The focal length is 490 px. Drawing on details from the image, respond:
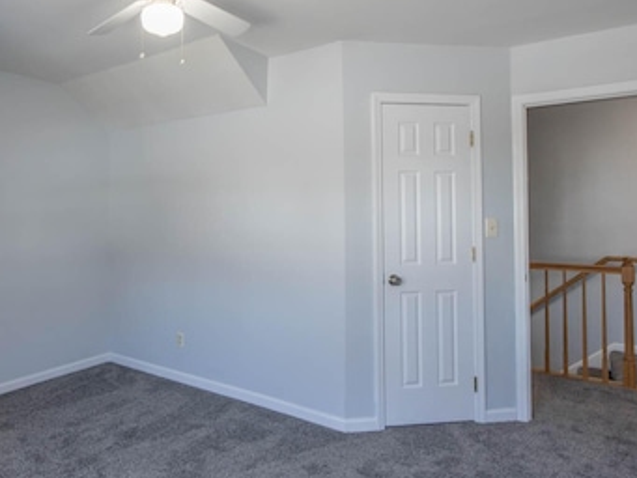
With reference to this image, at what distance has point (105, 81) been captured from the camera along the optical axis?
3388 millimetres

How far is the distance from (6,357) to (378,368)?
261cm

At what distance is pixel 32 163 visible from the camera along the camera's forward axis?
337 centimetres

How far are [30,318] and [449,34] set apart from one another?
11.3ft

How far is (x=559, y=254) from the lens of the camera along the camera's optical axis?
204 inches

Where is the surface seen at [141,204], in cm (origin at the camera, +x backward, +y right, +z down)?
(-387, -150, -29)

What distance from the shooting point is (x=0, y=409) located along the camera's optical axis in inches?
114

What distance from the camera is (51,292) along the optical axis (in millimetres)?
3528

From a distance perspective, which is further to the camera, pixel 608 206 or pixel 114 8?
pixel 608 206

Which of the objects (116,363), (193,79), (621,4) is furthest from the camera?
(116,363)

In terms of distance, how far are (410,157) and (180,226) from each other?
177 centimetres

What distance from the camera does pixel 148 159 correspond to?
151 inches

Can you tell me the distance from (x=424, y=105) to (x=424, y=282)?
1.08 m

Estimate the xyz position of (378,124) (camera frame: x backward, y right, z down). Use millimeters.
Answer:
(-3034, 323, -691)

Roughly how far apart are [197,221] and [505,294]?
2122mm

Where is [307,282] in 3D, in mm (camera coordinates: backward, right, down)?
(-3157, -102, 278)

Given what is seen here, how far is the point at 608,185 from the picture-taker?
5.14 meters

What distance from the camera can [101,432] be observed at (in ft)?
8.93

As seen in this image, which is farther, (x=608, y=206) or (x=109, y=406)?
(x=608, y=206)

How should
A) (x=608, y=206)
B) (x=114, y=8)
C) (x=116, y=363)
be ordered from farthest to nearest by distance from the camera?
(x=608, y=206) > (x=116, y=363) > (x=114, y=8)

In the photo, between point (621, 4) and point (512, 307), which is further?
point (512, 307)

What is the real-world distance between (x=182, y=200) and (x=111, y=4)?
168cm

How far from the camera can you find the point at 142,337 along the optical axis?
3883 mm
